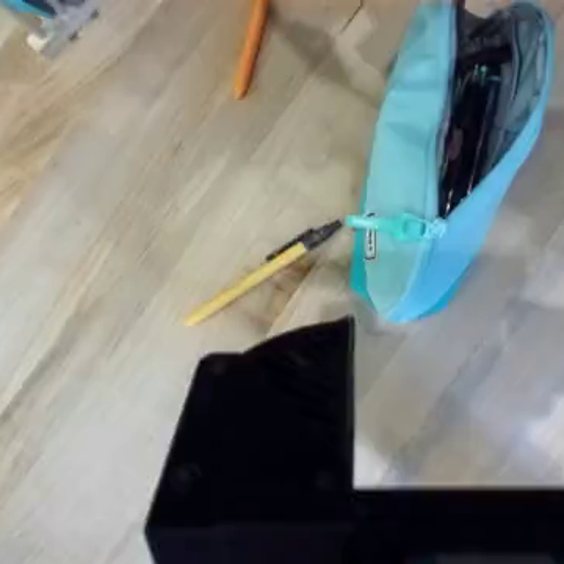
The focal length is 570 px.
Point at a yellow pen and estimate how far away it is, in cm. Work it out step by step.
Location: (314, 237)
Edge pixels: (185, 321), (337, 221)
Size in the image = √((337 − 185)² + (321 − 221)²) = 182 px
Physical size ≈ 14.2 cm
Distance = focal length × physical size ÷ size in the image = 570 × 14.2 ÷ 182 = 44.5 cm
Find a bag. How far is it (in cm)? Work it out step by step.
Location: (466, 96)
Edge pixels: (374, 135), (513, 178)
Size in the image = √((513 − 374)² + (178 − 135)²) = 145 px
Physical size ≈ 9.9 cm
Distance = focal length × physical size ÷ size in the image = 570 × 9.9 ÷ 145 = 38.9 cm
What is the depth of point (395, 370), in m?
0.440
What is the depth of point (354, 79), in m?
0.452
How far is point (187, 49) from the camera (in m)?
0.462
